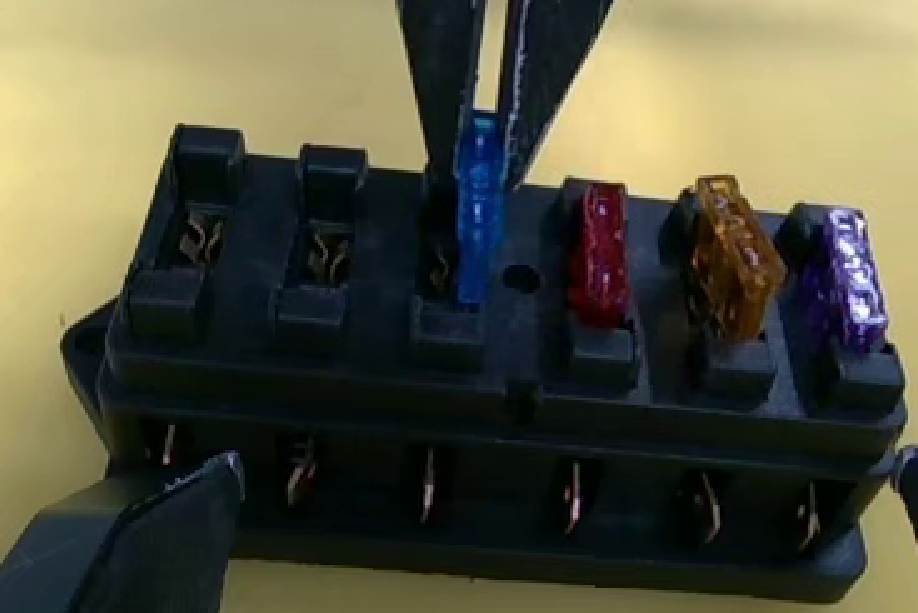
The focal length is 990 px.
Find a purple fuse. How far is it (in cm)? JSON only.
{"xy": [839, 276], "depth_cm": 11.5}
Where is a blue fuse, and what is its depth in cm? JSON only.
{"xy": [479, 168], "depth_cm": 10.6}
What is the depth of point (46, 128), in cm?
16.2
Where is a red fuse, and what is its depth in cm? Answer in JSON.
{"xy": [601, 288], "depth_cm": 10.9}
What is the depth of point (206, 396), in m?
0.11
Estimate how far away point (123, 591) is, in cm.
7.3
